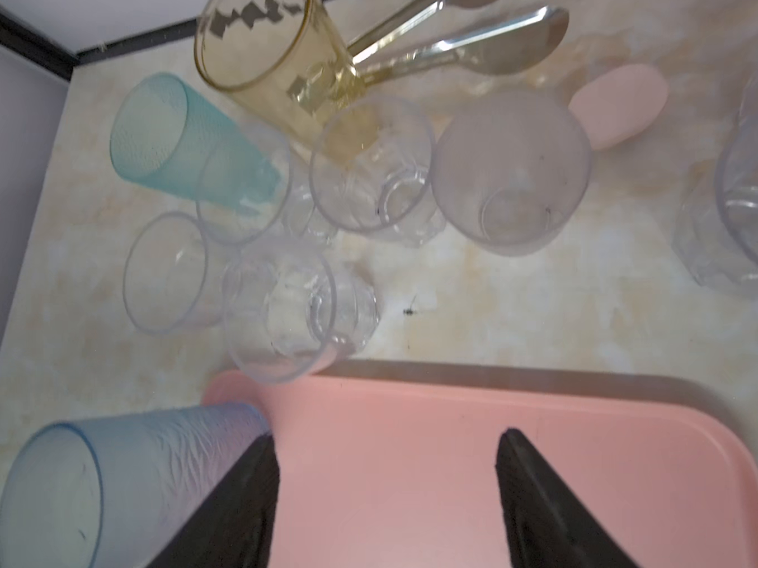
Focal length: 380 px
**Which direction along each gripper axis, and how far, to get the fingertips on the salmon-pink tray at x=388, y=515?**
0.3 cm right / 19.3 cm down / 9.1 cm forward

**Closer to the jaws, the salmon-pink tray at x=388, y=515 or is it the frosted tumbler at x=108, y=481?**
frosted tumbler

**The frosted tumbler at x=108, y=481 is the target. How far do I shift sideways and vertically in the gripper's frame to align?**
13.4 cm left / 9.4 cm down

